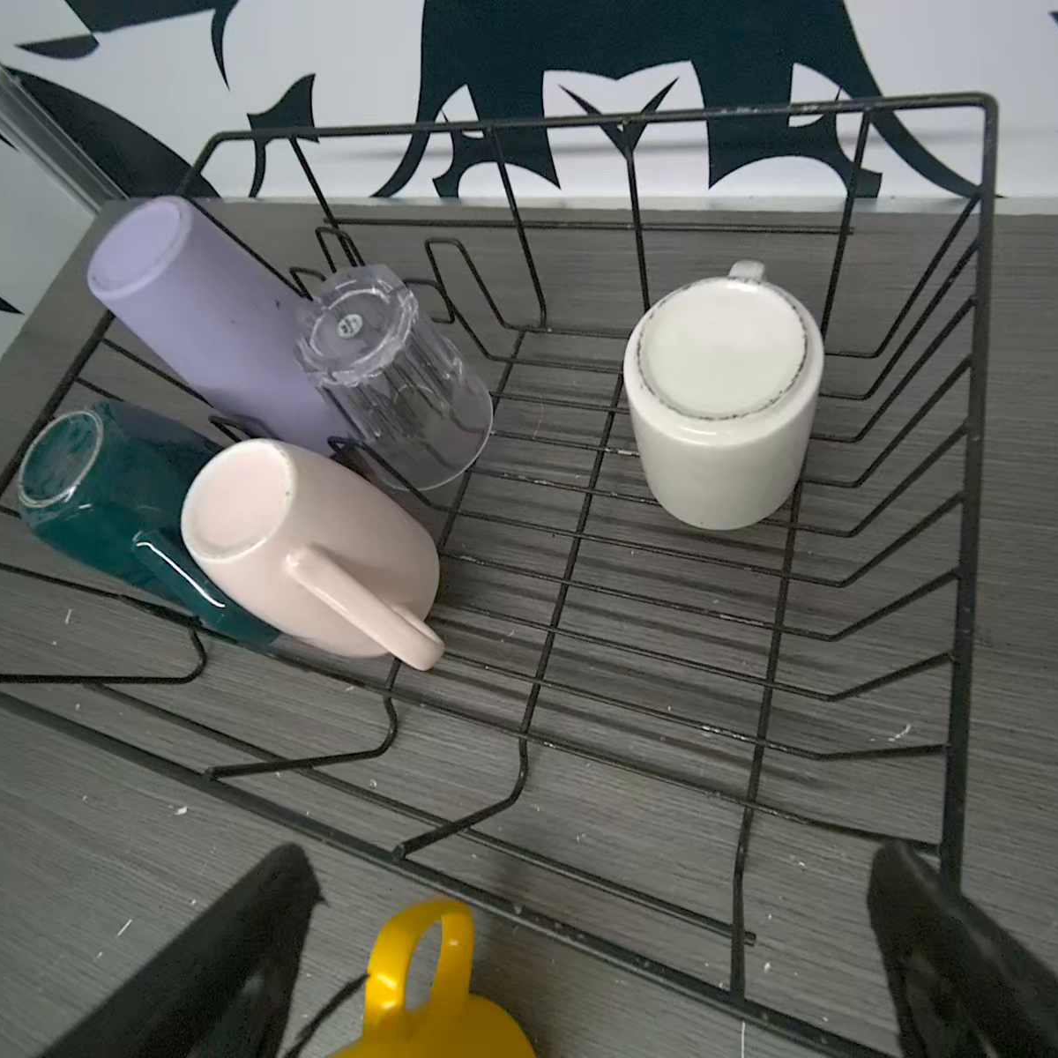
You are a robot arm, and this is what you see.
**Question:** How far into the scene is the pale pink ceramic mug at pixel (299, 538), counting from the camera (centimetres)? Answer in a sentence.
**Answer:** From the lens, the pale pink ceramic mug at pixel (299, 538) is about 23.8 cm away.

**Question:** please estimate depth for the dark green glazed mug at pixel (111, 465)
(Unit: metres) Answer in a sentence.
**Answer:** The dark green glazed mug at pixel (111, 465) lies at roughly 0.258 m from the camera.

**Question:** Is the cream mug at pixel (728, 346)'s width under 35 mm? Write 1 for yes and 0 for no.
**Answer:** 0

